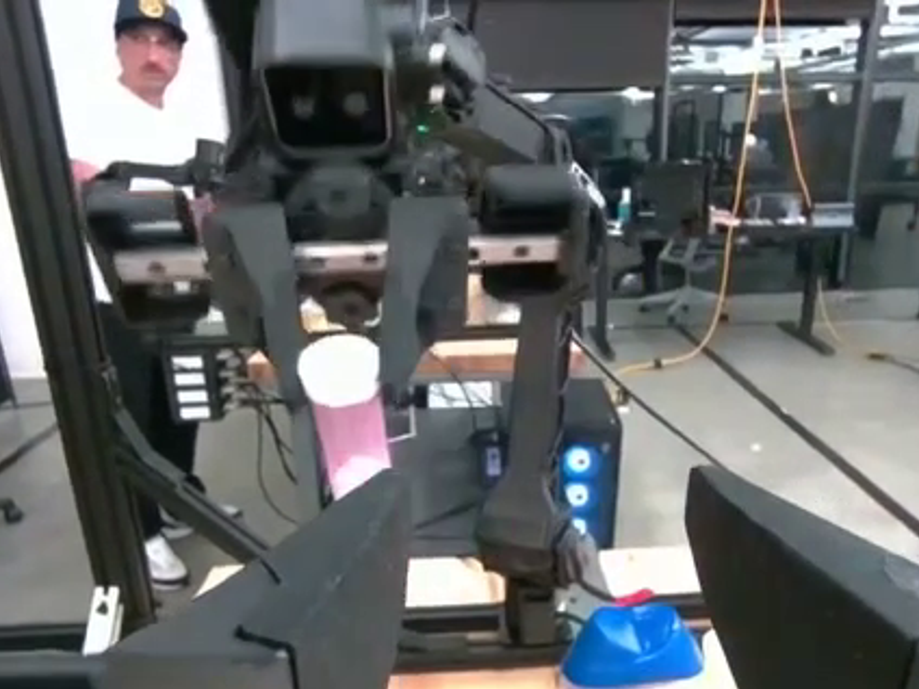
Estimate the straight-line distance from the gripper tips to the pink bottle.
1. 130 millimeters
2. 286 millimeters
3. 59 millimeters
1.
